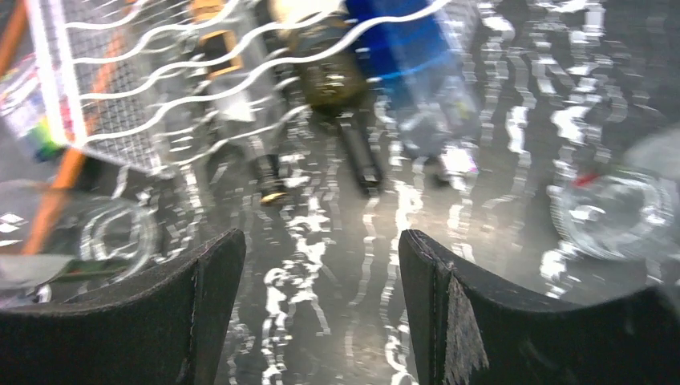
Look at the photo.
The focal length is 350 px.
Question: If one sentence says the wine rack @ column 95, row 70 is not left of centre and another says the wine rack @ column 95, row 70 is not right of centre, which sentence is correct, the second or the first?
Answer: The second.

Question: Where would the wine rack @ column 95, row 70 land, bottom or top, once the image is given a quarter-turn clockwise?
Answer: Top.

